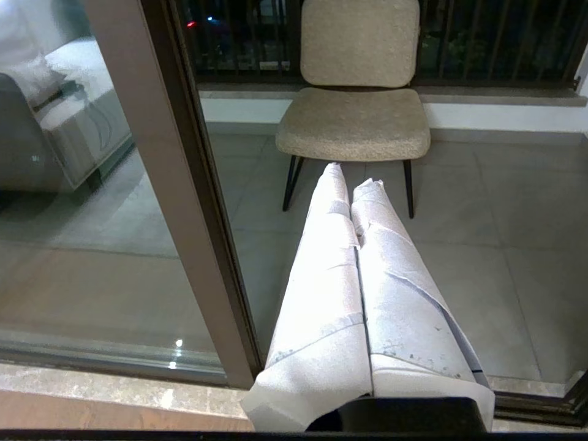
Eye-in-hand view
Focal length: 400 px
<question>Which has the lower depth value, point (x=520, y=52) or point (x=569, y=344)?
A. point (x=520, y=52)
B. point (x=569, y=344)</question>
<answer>B</answer>
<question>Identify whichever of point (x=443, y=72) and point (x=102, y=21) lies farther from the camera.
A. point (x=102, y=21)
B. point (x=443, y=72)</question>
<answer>B</answer>
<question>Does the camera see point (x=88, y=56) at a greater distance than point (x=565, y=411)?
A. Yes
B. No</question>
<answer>B</answer>
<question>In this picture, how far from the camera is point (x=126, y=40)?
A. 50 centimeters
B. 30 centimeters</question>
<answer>A</answer>
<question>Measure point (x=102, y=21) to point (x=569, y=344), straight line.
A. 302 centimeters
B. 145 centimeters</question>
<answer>B</answer>
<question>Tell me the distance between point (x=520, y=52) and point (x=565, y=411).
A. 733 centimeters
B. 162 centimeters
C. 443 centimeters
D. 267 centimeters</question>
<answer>B</answer>
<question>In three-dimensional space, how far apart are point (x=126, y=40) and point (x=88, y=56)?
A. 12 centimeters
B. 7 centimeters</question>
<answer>B</answer>
